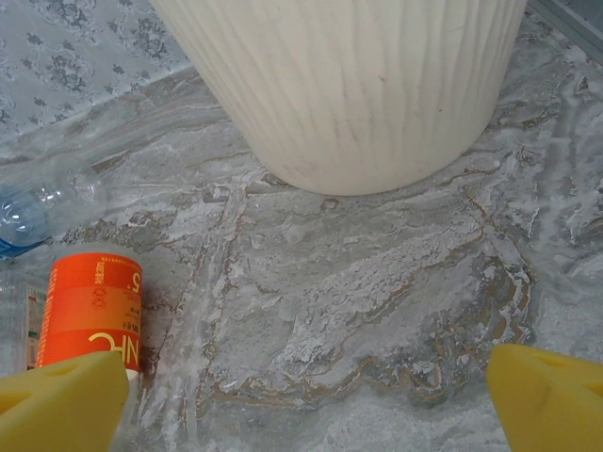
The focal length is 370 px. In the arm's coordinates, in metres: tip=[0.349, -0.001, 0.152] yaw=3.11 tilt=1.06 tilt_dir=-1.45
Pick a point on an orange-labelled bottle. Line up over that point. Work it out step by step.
Orange-labelled bottle: at (91, 315)
Where the gripper would land: (375, 423)
Gap right in the image ≈ -0.159 m
Gap up in the image ≈ 0.060 m
Image right, in the arm's axes = (cos(yaw), sin(yaw)) = (cos(3.11), sin(3.11)) = (-1.000, 0.032)
Image up, in the arm's axes = (-sin(yaw), cos(yaw)) = (-0.032, -1.000)
Move = gap right · image right + gap up · image up = -0.159 · (-1.000, 0.032) + 0.060 · (-0.032, -1.000) = (0.157, -0.065) m
New position = tip + move = (0.349, -0.001) + (0.157, -0.065) = (0.506, -0.066) m
Length of the move = √(0.157² + (-0.065)²) = 0.170 m
Lined up already (within 0.02 m)? 0.170 ≥ 0.02, so no
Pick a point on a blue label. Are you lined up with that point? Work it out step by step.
Blue label: at (13, 249)
Where the gripper would land: (375, 423)
Gap right in the image ≈ -0.297 m
Gap up in the image ≈ 0.148 m
Image right, in the arm's axes = (cos(yaw), sin(yaw)) = (cos(3.11), sin(3.11)) = (-1.000, 0.032)
Image up, in the arm's axes = (-sin(yaw), cos(yaw)) = (-0.032, -1.000)
Move = gap right · image right + gap up · image up = -0.297 · (-1.000, 0.032) + 0.148 · (-0.032, -1.000) = (0.292, -0.158) m
New position = tip + move = (0.349, -0.001) + (0.292, -0.158) = (0.641, -0.159) m
Length of the move = √(0.292² + (-0.158)²) = 0.332 m
Lined up (within 0.02 m)? 0.332 ≥ 0.02, so no
